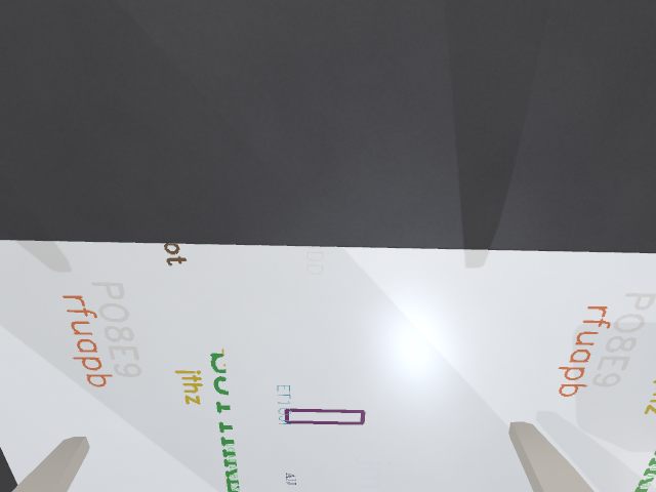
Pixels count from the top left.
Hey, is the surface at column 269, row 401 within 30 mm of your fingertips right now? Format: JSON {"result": false}
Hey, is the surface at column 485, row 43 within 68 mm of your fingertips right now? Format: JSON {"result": false}
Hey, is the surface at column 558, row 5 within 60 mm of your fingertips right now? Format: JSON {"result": false}
